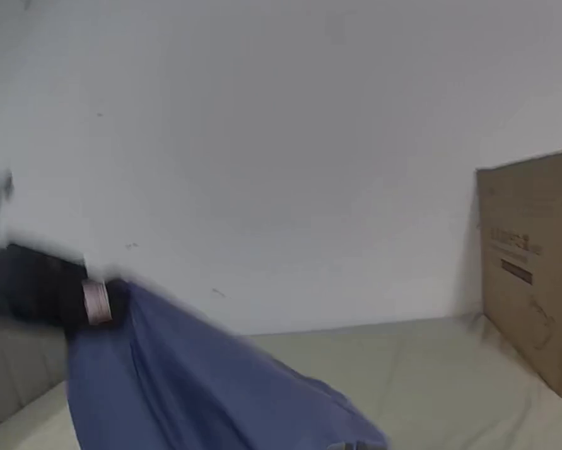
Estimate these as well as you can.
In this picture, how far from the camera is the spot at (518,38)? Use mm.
1002 millimetres

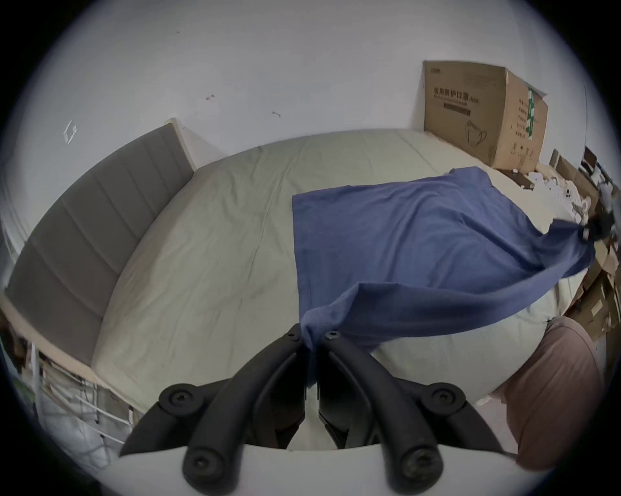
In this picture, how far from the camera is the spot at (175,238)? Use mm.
442 millimetres

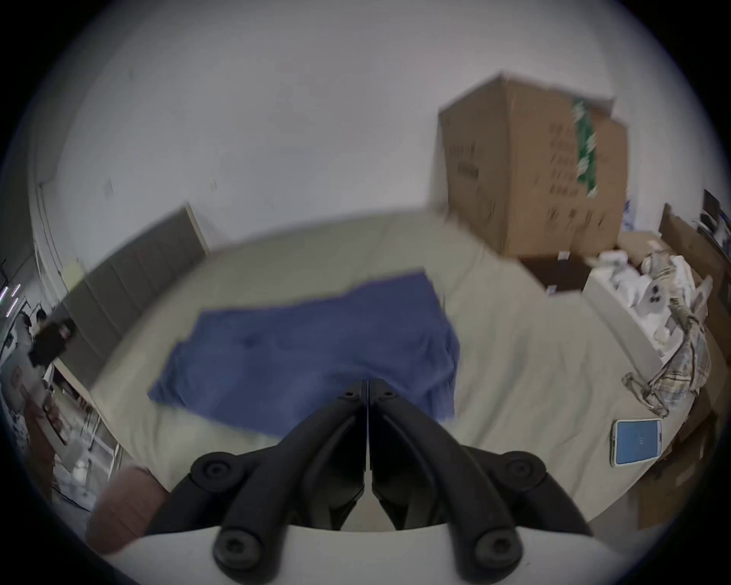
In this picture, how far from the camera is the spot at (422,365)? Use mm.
303 millimetres

